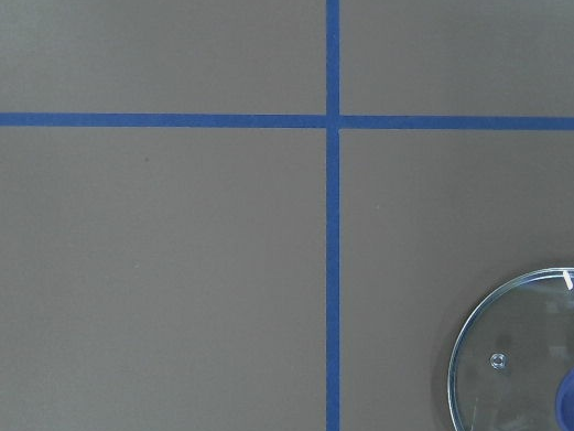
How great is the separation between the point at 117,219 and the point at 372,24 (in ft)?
0.806

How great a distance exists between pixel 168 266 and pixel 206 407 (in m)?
0.111

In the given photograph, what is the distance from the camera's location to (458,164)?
39.5 cm

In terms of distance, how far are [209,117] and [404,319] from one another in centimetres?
21.4

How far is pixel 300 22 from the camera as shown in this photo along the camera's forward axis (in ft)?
1.306

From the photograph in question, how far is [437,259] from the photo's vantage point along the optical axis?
391mm

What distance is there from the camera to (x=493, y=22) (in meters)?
0.401

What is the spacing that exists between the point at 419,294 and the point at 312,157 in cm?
13.3

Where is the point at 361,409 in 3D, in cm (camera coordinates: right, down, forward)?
(5.7, 14.8, 38.4)

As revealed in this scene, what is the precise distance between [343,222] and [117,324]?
188 mm

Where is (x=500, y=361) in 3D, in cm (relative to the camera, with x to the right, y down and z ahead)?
(16.2, 11.0, 38.4)

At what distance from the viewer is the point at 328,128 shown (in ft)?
1.295

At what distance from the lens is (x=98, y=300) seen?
1.259 ft

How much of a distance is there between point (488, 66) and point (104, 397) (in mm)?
387

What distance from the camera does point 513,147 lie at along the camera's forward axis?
0.397 meters

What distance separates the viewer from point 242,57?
39.6cm

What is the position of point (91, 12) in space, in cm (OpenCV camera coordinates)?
(-14.9, -15.5, 39.5)

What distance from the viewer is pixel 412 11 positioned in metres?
0.400
